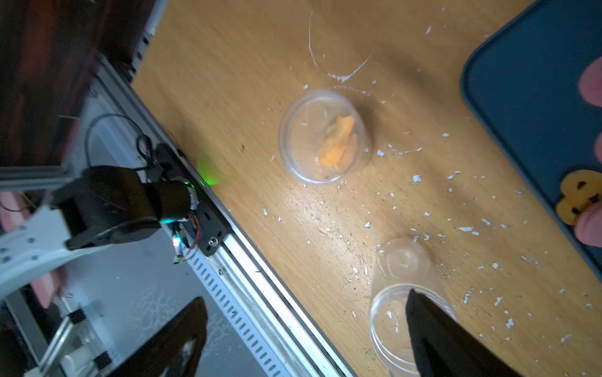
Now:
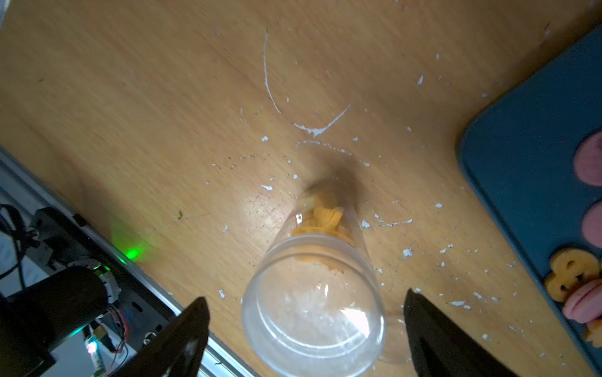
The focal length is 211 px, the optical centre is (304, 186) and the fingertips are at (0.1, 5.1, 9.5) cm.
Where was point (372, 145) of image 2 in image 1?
[387, 86]
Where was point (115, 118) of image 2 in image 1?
[209, 81]
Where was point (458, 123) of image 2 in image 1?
[462, 61]
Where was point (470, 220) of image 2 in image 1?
[476, 148]
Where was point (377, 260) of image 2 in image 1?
[390, 185]
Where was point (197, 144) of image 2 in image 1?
[259, 94]
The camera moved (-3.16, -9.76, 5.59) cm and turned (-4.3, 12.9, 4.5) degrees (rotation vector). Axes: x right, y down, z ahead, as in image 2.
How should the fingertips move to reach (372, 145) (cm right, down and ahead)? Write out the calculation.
Match in image 1: (387, 86)
Lens distortion: small, but non-square pixels can throw off triangulation
Depth ≈ 19.5 cm
Right of the camera ≈ 6.2 cm
Down from the camera ≈ -3.6 cm
From the fingertips = (right, down, depth) - fingertips = (6.2, -3.6, 19.5) - (0.1, 5.1, 9.5) = (6.1, -8.7, 10.0) cm
If I closed now, would that point be between the fingertips? no
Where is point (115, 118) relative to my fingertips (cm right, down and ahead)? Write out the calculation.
Match in image 1: (209, 81)
Lens distortion: small, but non-square pixels can throw off triangulation
Depth ≈ 22.1 cm
Right of the camera ≈ -20.0 cm
Down from the camera ≈ -6.7 cm
From the fingertips = (right, down, depth) - fingertips = (-20.0, -6.7, 22.1) - (0.1, 5.1, 9.5) = (-20.1, -11.8, 12.6) cm
If I closed now, would that point be between the fingertips? no
